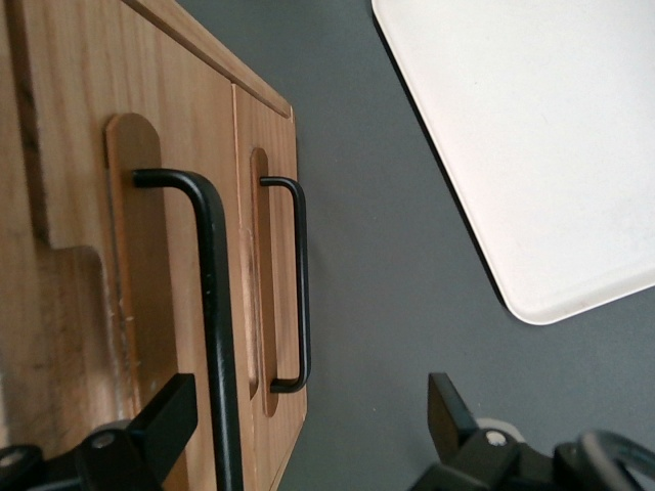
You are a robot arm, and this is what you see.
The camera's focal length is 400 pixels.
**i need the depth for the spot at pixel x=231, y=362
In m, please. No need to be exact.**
0.16

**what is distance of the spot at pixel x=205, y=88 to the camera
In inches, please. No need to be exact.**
8

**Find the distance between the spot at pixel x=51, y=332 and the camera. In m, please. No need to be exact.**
0.12

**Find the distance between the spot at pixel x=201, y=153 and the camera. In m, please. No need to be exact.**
0.21

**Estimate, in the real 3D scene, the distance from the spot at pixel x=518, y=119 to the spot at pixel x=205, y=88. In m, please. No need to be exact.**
0.30

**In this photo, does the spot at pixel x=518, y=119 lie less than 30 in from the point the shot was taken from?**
Yep

